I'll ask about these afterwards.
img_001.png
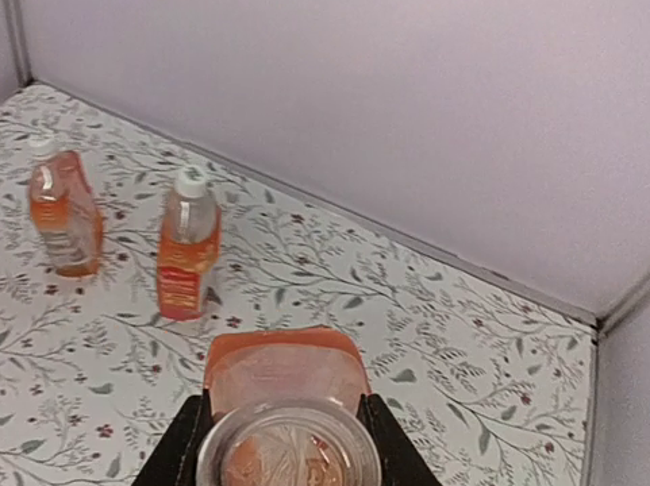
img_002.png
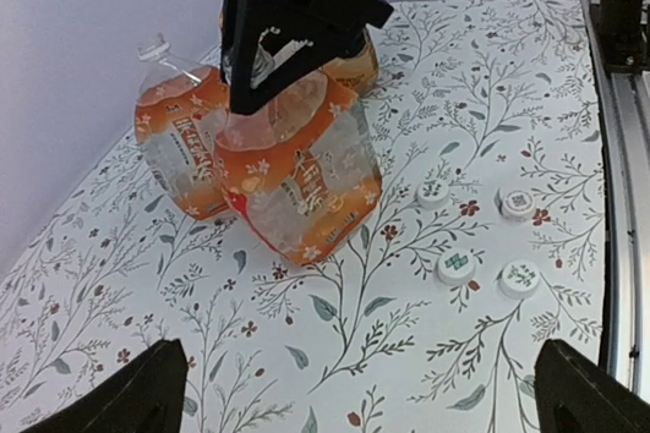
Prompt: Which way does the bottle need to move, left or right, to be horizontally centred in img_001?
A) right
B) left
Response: A

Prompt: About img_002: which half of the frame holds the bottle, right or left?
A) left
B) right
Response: A

